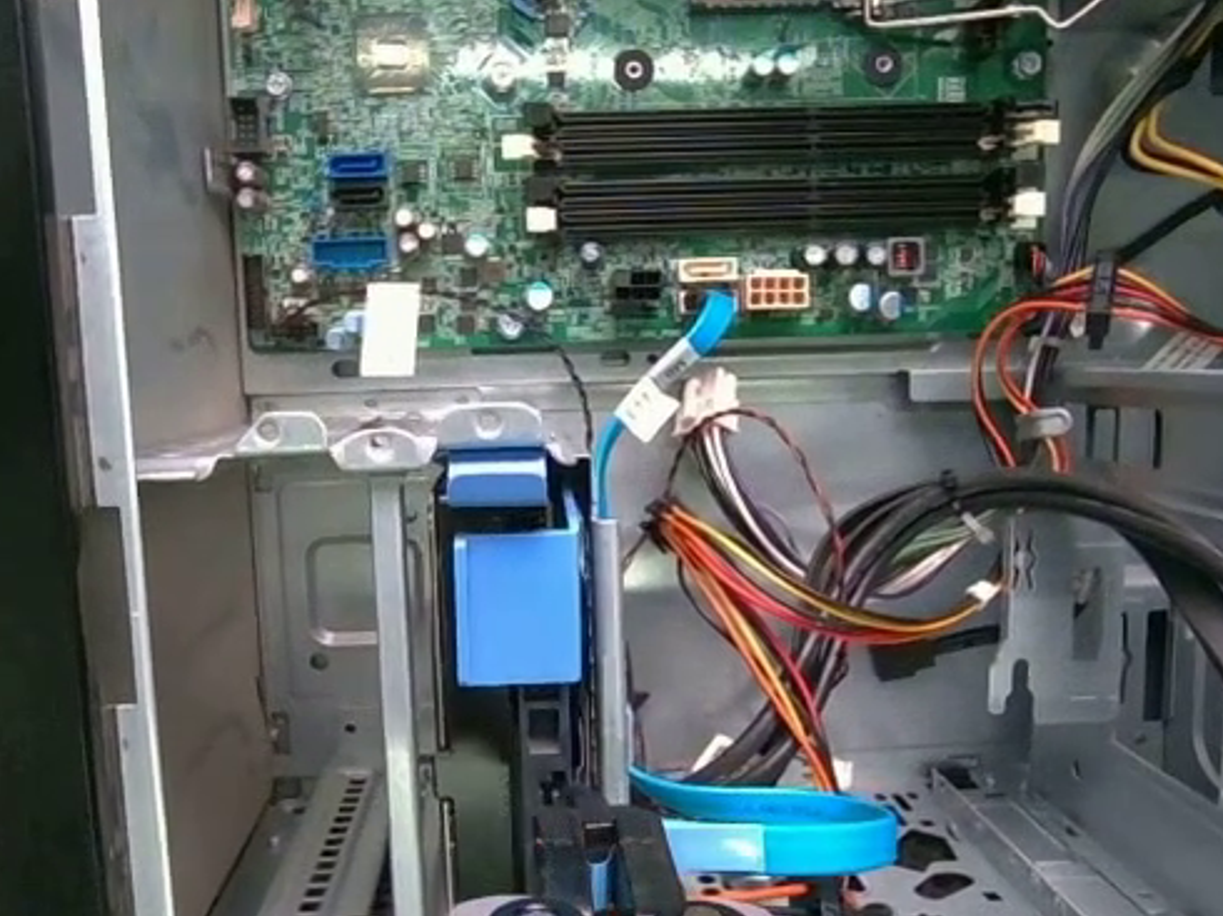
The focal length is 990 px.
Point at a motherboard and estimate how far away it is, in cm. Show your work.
Location: (572, 96)
Opposite edges: (230, 104), (1041, 97)
Apparent size = √((1041 - 230)² + (104 - 97)²) = 811 px
Physical size ≈ 24.1 cm
Distance from the camera = focal length · physical size / apparent size = 990 · 24.1 / 811 = 29.4 cm
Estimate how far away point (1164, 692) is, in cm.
32.6
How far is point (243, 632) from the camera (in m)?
0.30
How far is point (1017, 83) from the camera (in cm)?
29.5
